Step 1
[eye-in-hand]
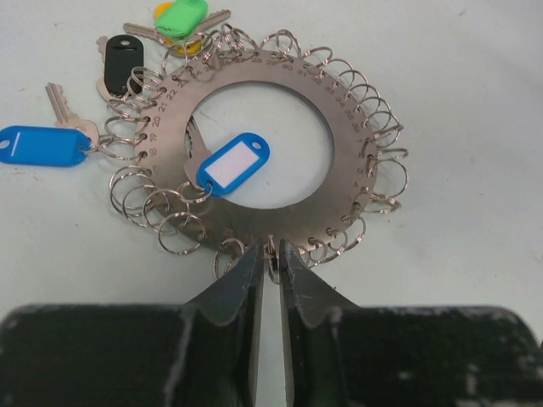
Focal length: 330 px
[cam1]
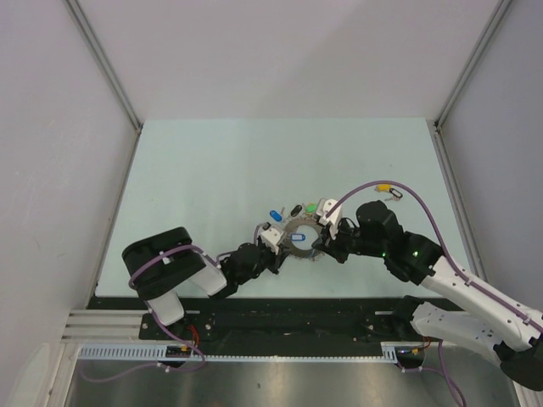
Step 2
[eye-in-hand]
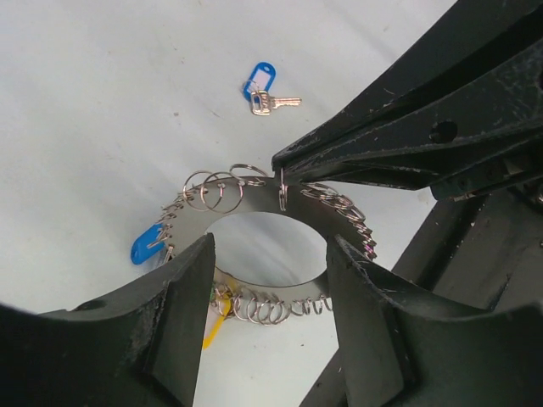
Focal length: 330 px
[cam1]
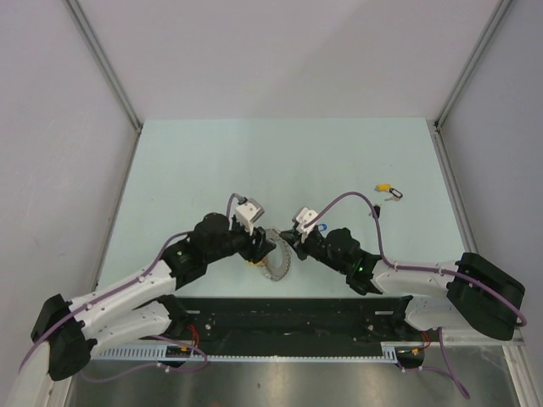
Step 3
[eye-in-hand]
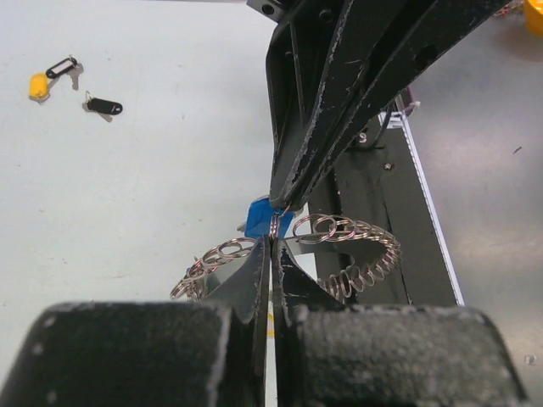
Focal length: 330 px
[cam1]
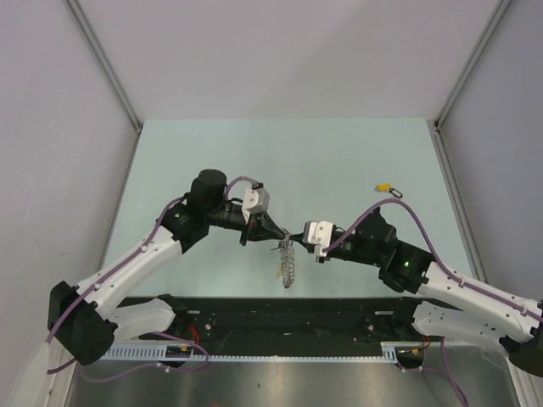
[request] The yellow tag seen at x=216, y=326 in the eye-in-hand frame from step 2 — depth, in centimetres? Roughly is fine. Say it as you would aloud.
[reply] Twenty-six centimetres
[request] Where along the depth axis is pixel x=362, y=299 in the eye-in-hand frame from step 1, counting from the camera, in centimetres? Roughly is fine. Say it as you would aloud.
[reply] Seventeen centimetres
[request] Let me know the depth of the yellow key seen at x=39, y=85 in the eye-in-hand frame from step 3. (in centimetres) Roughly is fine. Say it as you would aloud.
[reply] Forty-eight centimetres
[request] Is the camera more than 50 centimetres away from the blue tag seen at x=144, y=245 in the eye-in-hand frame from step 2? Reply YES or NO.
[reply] NO
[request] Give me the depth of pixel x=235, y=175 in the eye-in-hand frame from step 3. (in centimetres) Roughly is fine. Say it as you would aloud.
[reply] Forty-four centimetres
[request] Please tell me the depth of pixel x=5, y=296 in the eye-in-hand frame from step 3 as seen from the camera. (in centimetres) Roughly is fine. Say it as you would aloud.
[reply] Thirty-five centimetres
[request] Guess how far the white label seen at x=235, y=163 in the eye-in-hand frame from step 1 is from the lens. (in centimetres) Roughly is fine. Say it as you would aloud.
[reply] Eighteen centimetres
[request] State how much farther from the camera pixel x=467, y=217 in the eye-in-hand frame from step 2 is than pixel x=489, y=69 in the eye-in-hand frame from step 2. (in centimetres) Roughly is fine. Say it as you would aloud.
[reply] Twenty-four centimetres
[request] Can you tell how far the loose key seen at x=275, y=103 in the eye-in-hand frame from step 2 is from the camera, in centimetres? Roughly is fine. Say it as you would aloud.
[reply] Thirty-three centimetres
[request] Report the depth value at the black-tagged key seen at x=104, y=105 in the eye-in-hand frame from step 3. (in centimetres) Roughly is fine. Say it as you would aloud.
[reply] Forty-seven centimetres
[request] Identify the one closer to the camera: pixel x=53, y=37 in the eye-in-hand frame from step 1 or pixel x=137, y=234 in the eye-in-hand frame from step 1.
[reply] Pixel x=137, y=234 in the eye-in-hand frame from step 1
